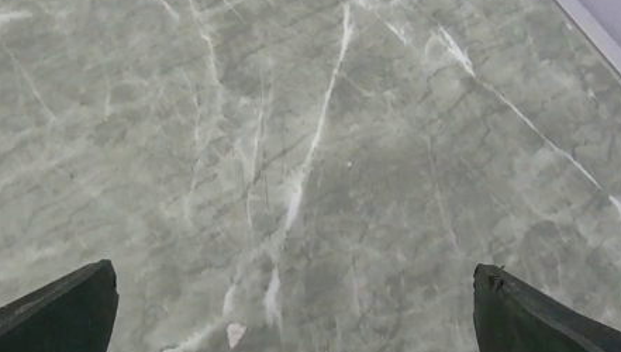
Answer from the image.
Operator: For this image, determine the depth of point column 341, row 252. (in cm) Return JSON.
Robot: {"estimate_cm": 23.0}
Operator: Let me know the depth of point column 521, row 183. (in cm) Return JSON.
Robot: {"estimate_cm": 24.6}
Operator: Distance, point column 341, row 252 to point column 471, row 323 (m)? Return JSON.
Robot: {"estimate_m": 0.053}
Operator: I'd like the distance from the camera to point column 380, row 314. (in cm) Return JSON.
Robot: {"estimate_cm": 21.7}
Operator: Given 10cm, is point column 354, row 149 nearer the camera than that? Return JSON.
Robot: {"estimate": false}
